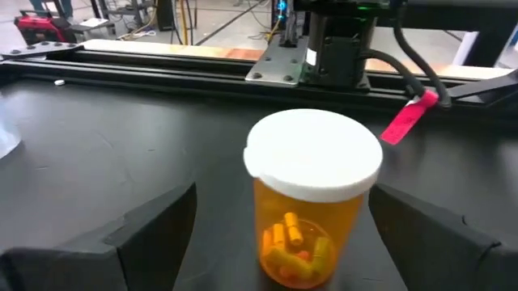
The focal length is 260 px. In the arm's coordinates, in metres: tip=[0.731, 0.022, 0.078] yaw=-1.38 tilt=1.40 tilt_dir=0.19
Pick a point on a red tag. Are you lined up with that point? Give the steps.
Red tag: pixel (413, 111)
Where the gripper would land if lowered straight down: (285, 193)
Gap right in the picture ≈ 0.102 m
Gap up in the picture ≈ 0.094 m
Picture right, in the arm's axes = (cos(yaw), sin(yaw)) = (cos(-1.38), sin(-1.38)) = (0.190, -0.982)
Picture up, in the arm's axes = (-sin(yaw), cos(yaw)) = (0.982, 0.190)
Move = gap right * picture right + gap up * picture up = 0.102 * (0.190, -0.982) + 0.094 * (0.982, 0.190) = (0.112, -0.082) m
Goal = tip + move = (0.731, 0.022) + (0.112, -0.082) = (0.843, -0.060) m
Length of the move = sqrt(0.112^2 + (-0.082)^2) = 0.139 m
Lined up (within 0.02 m)? 0.139 >= 0.02, so no
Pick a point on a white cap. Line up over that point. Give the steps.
White cap: pixel (313, 153)
Where the gripper would land if lowered straight down: (285, 193)
Gap right in the picture ≈ 0.007 m
Gap up in the picture ≈ -0.013 m, after correcting for the viewing angle (in raw pixels, the point is above the landing spot)
Picture right, in the arm's axes = (cos(yaw), sin(yaw)) = (cos(-1.38), sin(-1.38)) = (0.190, -0.982)
Picture up, in the arm's axes = (-sin(yaw), cos(yaw)) = (0.982, 0.190)
Move = gap right * picture right + gap up * picture up = 0.007 * (0.190, -0.982) + (-0.013) * (0.982, 0.190) = (-0.011, -0.009) m
Goal = tip + move = (0.731, 0.022) + (-0.011, -0.009) = (0.720, 0.013) m
Length of the move = sqrt((-0.011)^2 + (-0.009)^2) = 0.014 m
Lined up before moving (within 0.02 m)? 0.014 < 0.02, so yes
